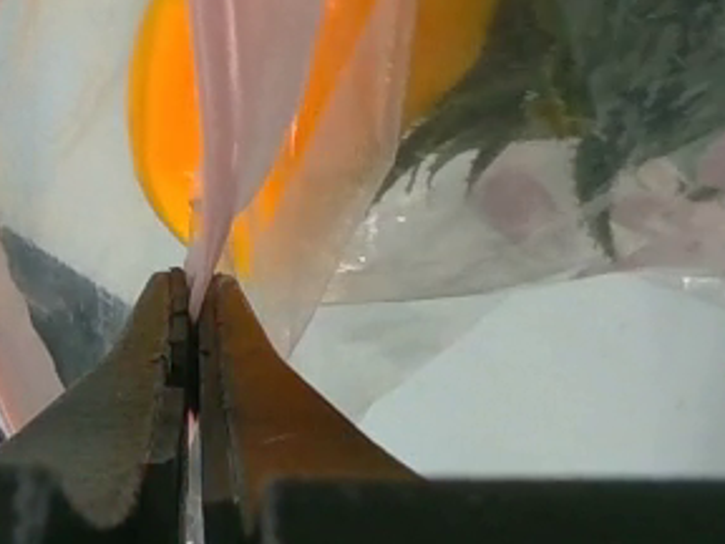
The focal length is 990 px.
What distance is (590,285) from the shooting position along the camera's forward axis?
0.390 meters

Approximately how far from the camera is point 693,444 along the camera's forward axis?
15.03 inches

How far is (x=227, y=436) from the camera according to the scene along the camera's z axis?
8.6cm

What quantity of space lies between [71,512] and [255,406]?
0.176 ft

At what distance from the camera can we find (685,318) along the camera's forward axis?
0.371m

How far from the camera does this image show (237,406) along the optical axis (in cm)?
9.3

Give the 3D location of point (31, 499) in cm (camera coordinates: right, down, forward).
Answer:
(-1.3, 0.9, 3.7)

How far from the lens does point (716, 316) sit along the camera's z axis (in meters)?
0.364

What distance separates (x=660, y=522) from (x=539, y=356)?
1.258 feet

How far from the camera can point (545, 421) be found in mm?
420

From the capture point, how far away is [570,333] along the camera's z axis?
1.318 feet

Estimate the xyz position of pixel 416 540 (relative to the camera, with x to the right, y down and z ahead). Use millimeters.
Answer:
(2, 9, 34)
